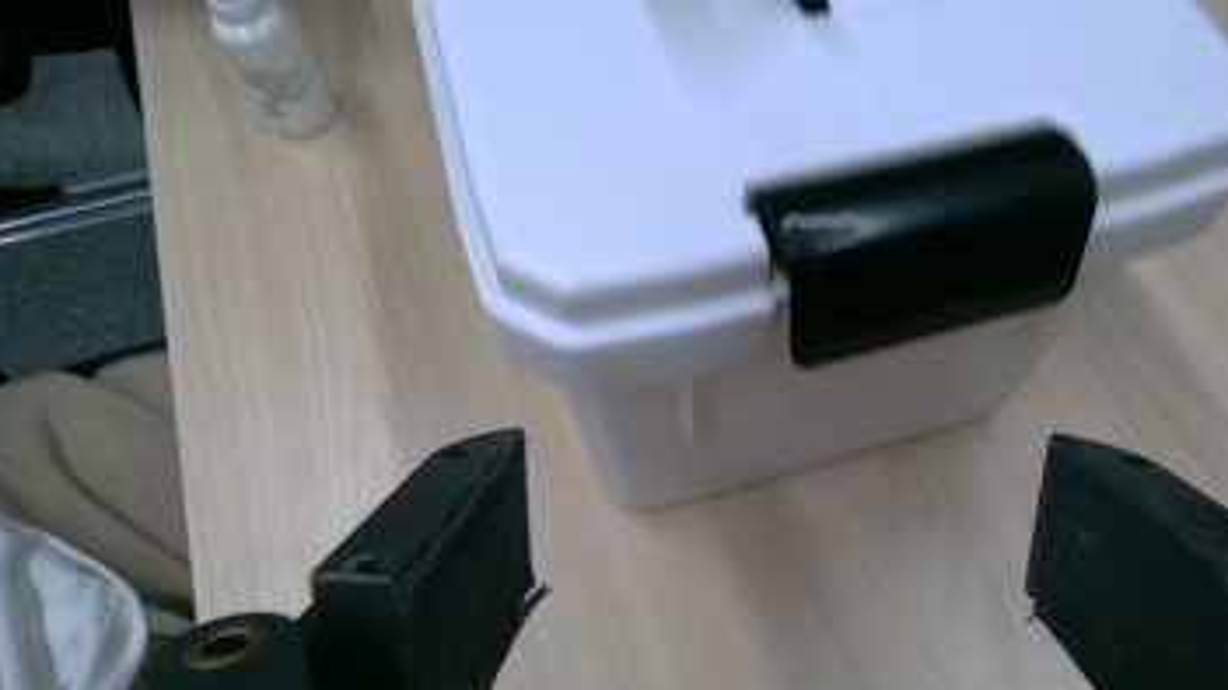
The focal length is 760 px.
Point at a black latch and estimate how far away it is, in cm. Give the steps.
Location: (932, 243)
Edges: (914, 163), (954, 322)
Size in pixels = √((954 − 914)² + (322 − 163)²) = 164 px
Real size ≈ 3.3 cm
Depth = focal length × real size ÷ size in pixels = 760 × 3.3 ÷ 164 = 15.3 cm
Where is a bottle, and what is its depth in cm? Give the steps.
Location: (257, 50)
Edges: (243, 78), (303, 43)
Size in pixels = √((303 − 243)² + (78 − 43)²) = 69 px
Real size ≈ 2.9 cm
Depth = focal length × real size ÷ size in pixels = 760 × 2.9 ÷ 69 = 31.9 cm
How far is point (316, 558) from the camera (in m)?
0.266
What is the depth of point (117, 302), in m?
1.065
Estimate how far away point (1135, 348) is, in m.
0.307
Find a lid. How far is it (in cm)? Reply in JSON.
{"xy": [631, 110], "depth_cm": 15.5}
